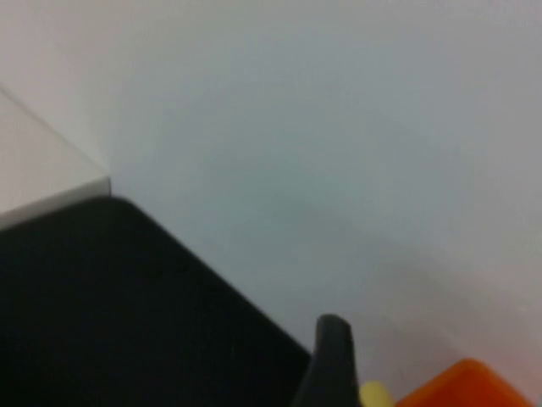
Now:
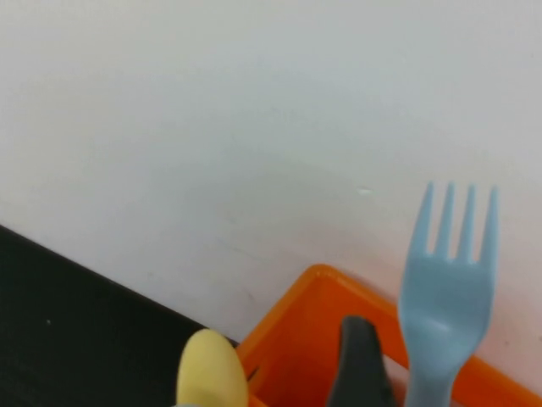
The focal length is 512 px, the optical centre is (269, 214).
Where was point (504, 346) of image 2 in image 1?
out of view
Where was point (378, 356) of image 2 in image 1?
on the gripper
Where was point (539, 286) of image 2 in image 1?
out of view
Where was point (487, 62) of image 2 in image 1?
out of view
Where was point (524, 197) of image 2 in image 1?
out of view
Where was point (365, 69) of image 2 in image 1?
out of view
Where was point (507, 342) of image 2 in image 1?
out of view
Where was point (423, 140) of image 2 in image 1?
out of view
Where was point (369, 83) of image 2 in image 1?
out of view
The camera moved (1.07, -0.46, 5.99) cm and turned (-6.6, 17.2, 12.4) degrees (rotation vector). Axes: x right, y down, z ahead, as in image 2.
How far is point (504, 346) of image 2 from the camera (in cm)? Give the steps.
In image 1: out of view, so can't triangulate
Depth ≈ 26.7 cm
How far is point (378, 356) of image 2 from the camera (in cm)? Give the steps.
In image 1: it moves with the camera, so can't triangulate
Depth ≈ 9.3 cm
